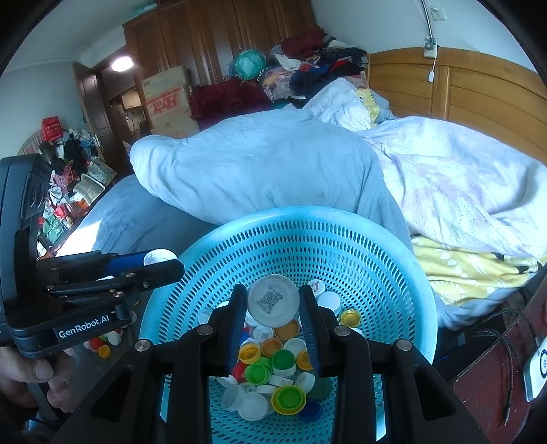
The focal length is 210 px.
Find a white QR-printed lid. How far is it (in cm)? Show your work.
Location: (272, 306)
Edges: (273, 274), (273, 328)
Span in pixels = 328 − 274 = 54 px
True span ≈ 3.1 cm
Distance = focal length × true span ÷ span in pixels = 210 × 3.1 ÷ 54 = 12.1 cm
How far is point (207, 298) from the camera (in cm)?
33.0
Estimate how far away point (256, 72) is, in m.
1.368
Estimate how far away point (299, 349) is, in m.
0.254
